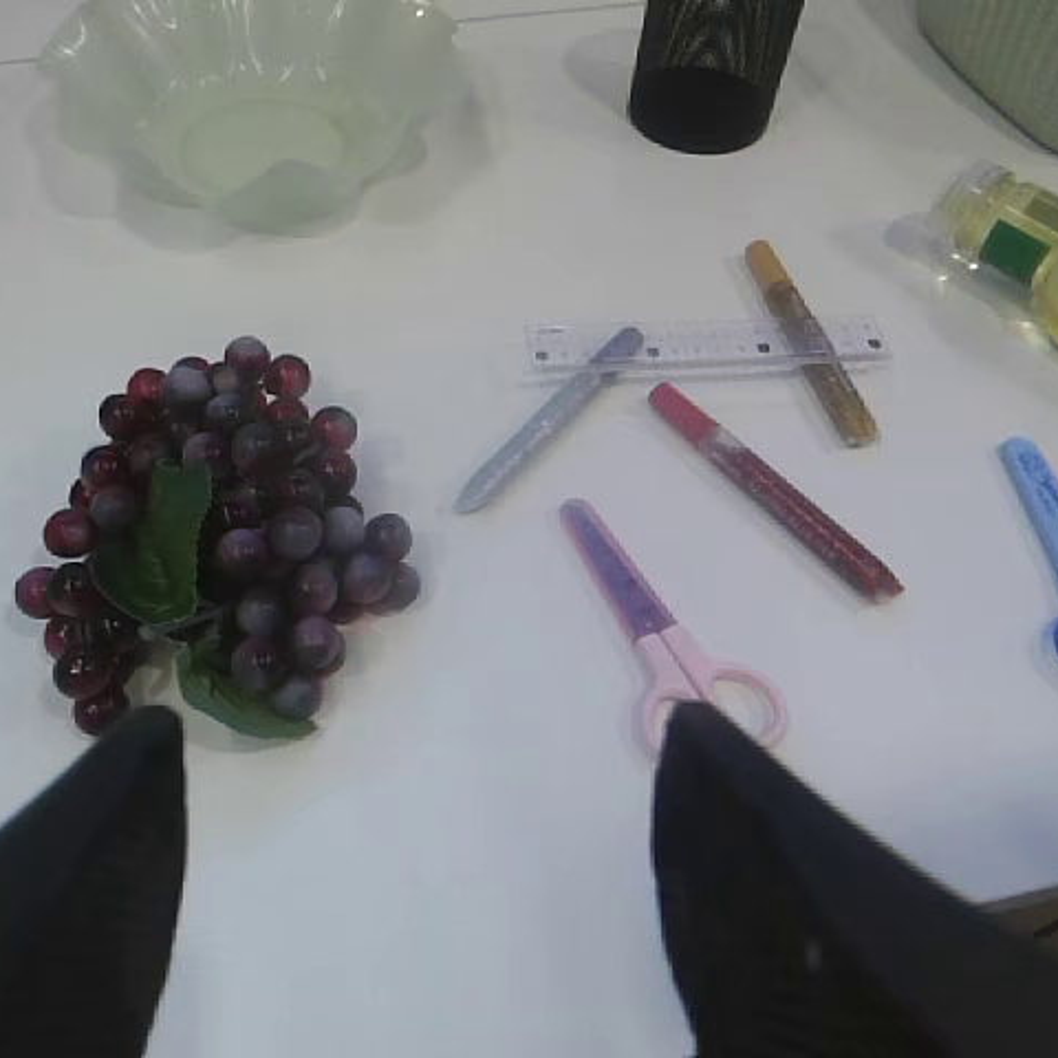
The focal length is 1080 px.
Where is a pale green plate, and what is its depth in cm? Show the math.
Pixel: (256, 100)
Edge pixels: (65, 116), (433, 116)
Apparent size = 433 − 65 = 368 px
Physical size ≈ 19.8 cm
Depth = focal length × physical size ÷ apparent size = 1080 × 19.8 ÷ 368 = 58.1 cm
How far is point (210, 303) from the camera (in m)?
0.53
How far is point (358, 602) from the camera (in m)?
0.39
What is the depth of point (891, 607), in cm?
41.7
